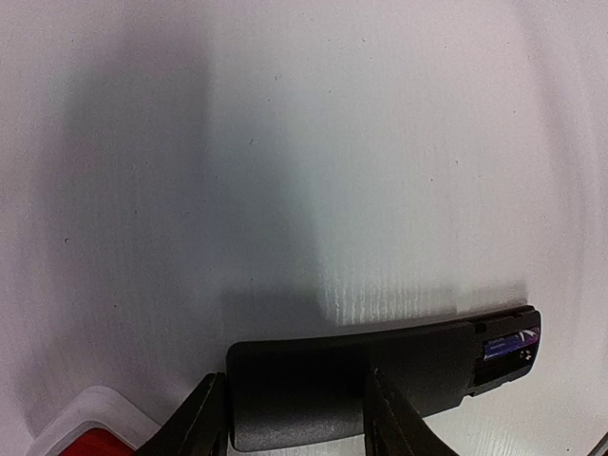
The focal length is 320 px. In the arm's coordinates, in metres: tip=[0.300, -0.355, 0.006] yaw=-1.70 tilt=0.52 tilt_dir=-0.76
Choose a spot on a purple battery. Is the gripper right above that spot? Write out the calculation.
Purple battery: at (503, 346)
Spot straight below the gripper: (294, 389)
Offset right in the picture ≈ 0.094 m
Offset up in the picture ≈ -0.003 m
Picture right, in the arm's axes = (cos(yaw), sin(yaw)) = (cos(-1.70), sin(-1.70)) = (-0.129, -0.992)
Picture up, in the arm's axes = (-sin(yaw), cos(yaw)) = (0.992, -0.129)
Move = offset right × picture right + offset up × picture up = 0.094 × (-0.129, -0.992) + (-0.003) × (0.992, -0.129) = (-0.015, -0.093) m
Goal = tip + move = (0.300, -0.355) + (-0.015, -0.093) = (0.285, -0.448) m
Length of the move = √((-0.015)² + (-0.093)²) = 0.094 m
Lined up (within 0.02 m)? 0.094 ≥ 0.02, so no
